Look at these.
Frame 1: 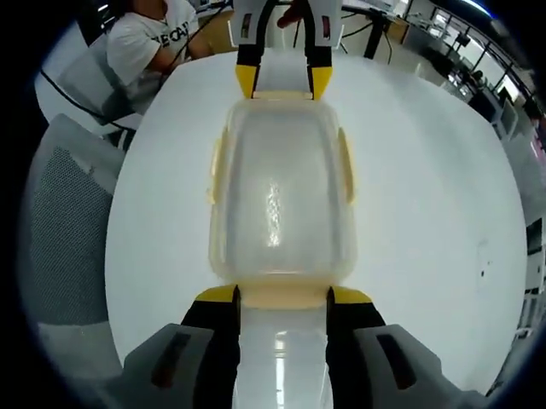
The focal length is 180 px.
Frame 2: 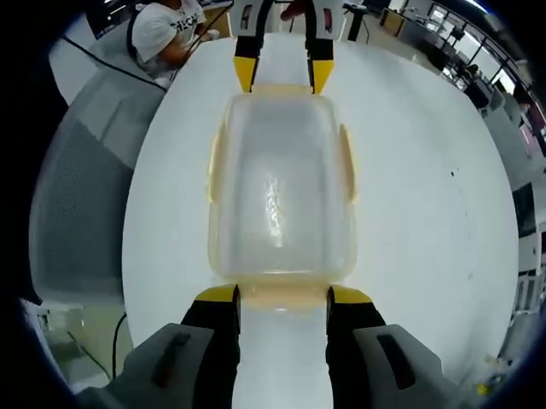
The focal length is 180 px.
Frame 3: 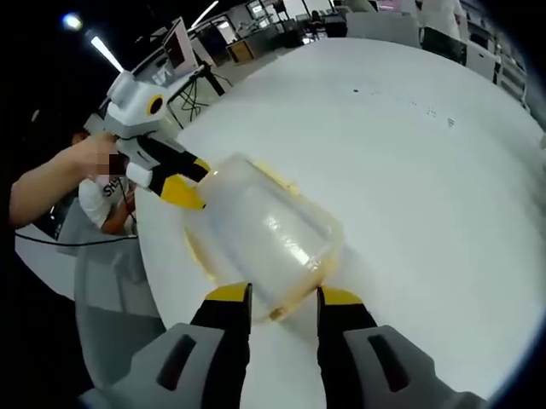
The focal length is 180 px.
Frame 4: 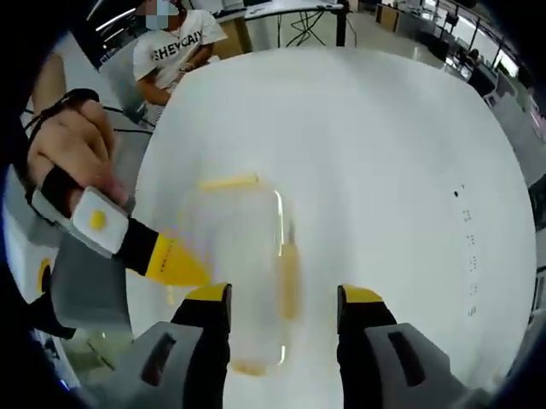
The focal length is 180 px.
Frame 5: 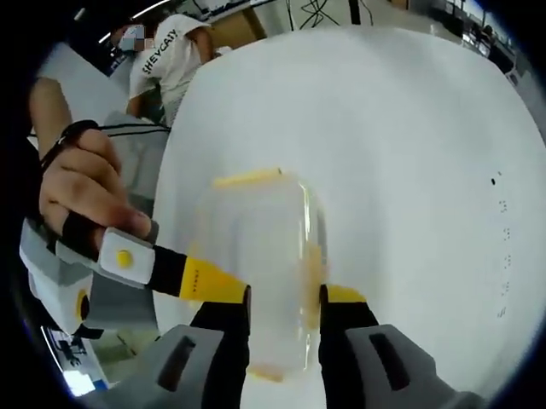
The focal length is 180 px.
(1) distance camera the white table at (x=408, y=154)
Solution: 17.7 cm
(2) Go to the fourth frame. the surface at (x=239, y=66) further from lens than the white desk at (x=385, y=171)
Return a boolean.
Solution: true
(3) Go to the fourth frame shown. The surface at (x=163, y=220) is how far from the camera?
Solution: 24.4 cm
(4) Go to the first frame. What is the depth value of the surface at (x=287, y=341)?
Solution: 13.6 cm
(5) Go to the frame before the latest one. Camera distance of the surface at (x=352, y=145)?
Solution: 23.9 cm
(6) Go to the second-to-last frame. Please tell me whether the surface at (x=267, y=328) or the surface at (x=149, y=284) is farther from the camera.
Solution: the surface at (x=149, y=284)
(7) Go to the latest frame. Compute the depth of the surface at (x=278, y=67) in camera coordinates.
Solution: 28.3 cm
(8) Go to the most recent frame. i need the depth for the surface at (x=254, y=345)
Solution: 18.2 cm
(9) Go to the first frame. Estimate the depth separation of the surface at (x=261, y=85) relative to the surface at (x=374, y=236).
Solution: 7.0 cm
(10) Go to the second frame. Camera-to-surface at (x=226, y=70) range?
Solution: 29.1 cm
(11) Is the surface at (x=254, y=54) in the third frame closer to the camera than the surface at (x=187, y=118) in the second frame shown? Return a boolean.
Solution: false
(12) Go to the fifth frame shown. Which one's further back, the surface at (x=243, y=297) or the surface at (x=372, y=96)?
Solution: the surface at (x=372, y=96)
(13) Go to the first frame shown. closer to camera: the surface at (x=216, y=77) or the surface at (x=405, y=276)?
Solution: the surface at (x=405, y=276)
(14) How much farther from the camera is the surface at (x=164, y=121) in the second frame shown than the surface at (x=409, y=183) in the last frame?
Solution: 8.5 cm
